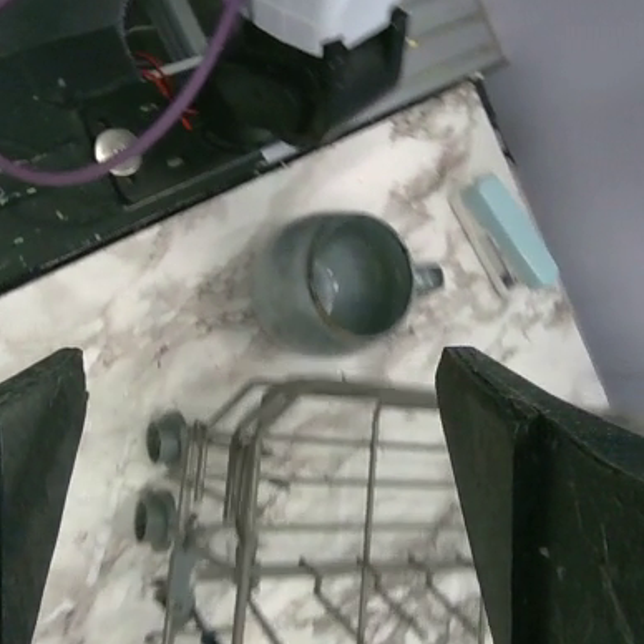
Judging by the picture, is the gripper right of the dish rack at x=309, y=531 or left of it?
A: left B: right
A
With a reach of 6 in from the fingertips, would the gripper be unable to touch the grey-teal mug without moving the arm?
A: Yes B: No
A
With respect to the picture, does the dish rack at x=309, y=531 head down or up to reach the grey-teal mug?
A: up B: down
A
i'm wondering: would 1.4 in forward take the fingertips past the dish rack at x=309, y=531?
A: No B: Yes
A
